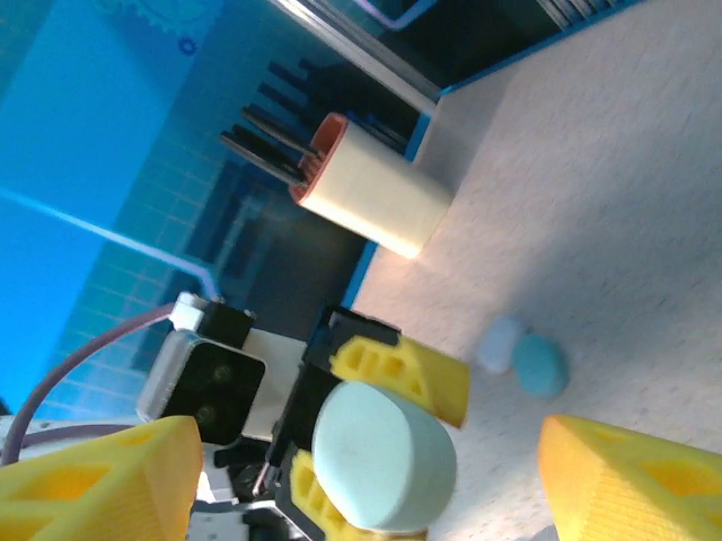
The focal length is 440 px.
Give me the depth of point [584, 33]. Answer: Depth: 567 millimeters.
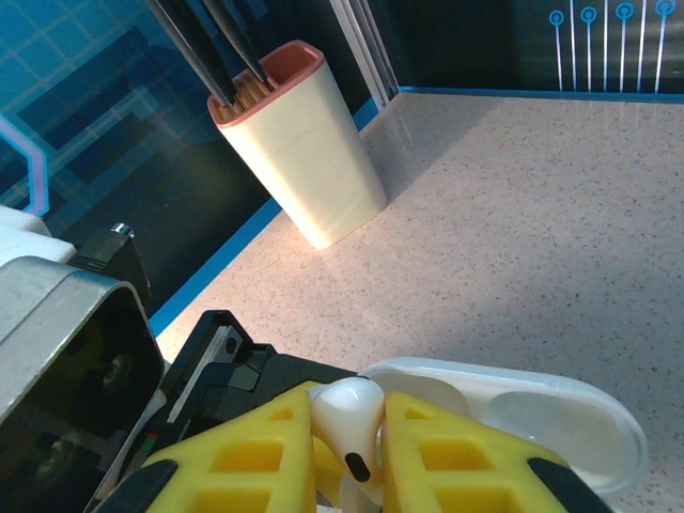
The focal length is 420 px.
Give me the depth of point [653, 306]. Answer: Depth: 326 millimeters.
